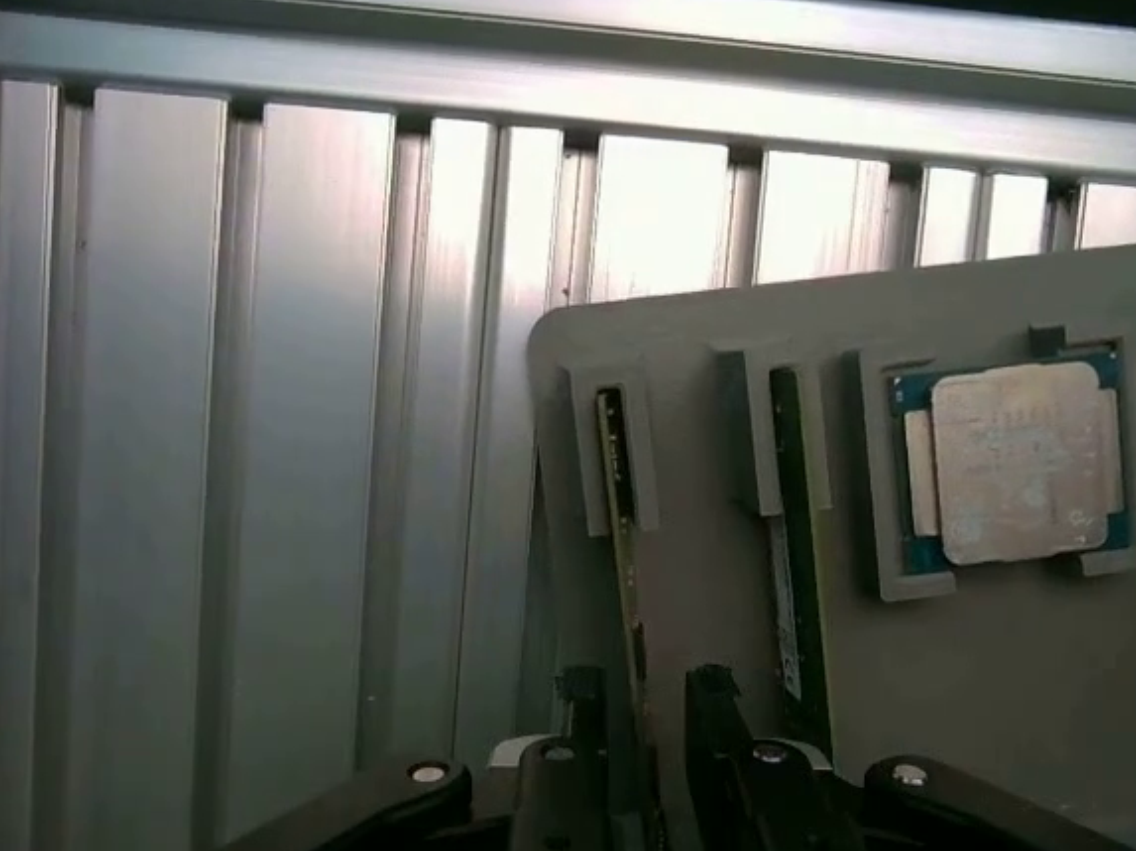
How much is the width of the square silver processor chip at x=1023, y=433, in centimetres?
about 4.3 cm
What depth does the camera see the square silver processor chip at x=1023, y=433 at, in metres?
about 0.173 m
